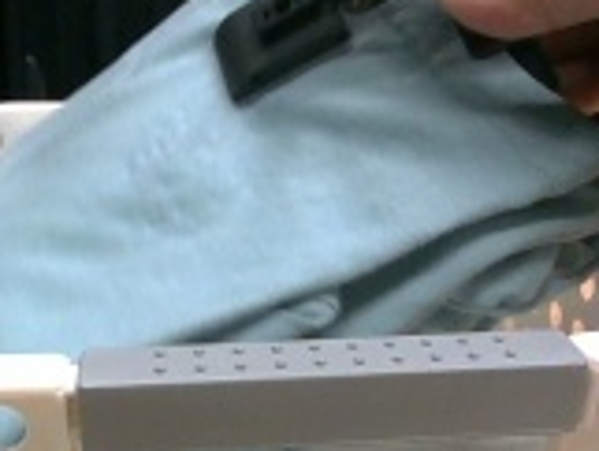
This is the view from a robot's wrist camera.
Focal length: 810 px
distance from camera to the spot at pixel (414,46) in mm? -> 216
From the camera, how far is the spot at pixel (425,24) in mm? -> 218
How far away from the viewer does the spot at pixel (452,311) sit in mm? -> 201
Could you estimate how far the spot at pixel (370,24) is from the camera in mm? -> 222
